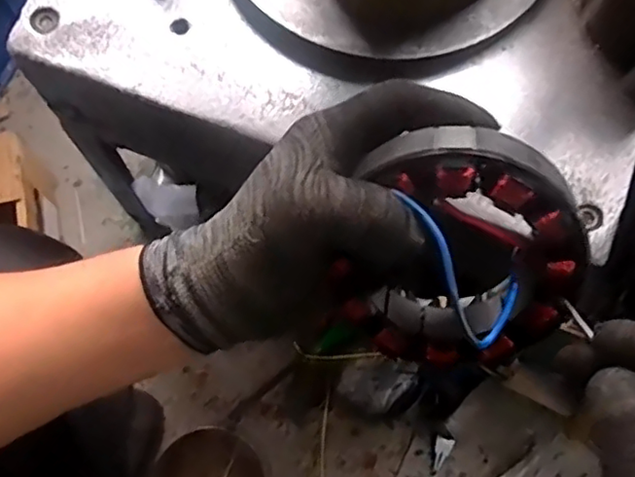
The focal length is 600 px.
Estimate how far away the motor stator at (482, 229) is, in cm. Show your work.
Endpoints: (335, 264), (588, 264)
Physical size ≈ 11.8 cm
Size in the image = 588 − 335 = 253 px
Distance from the camera = focal length × physical size ÷ size in the image = 600 × 11.8 ÷ 253 = 28.0 cm
